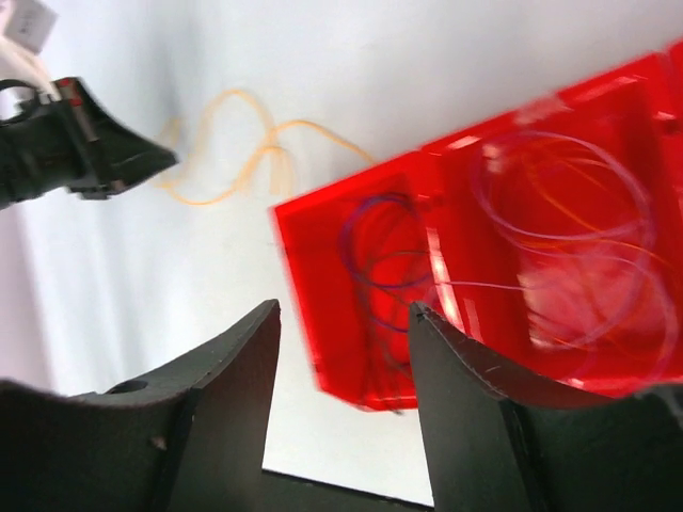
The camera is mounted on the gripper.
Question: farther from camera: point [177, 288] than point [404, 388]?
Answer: Yes

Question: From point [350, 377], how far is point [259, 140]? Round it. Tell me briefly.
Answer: roughly 25 centimeters

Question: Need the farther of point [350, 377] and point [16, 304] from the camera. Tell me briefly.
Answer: Point [16, 304], I'd say.

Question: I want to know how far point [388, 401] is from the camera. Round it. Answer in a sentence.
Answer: It's roughly 32 centimeters from the lens.

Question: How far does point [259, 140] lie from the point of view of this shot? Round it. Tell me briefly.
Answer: About 42 centimeters from the camera.

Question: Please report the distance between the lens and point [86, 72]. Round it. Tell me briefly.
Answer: 57 centimeters.

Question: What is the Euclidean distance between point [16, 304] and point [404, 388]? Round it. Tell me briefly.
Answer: Estimated: 76 centimeters.

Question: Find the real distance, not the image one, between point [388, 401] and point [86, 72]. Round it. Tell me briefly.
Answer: approx 60 centimeters

